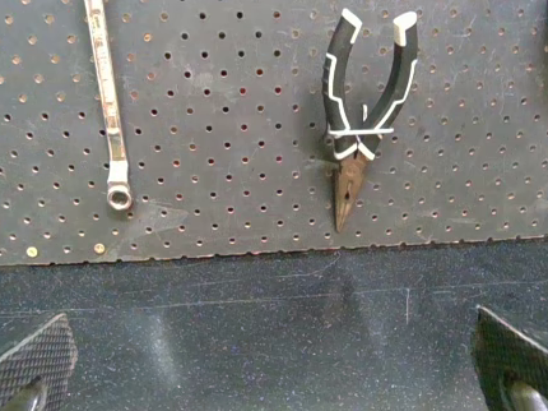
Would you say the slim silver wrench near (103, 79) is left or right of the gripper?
left
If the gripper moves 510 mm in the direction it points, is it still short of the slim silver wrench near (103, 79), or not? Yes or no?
no
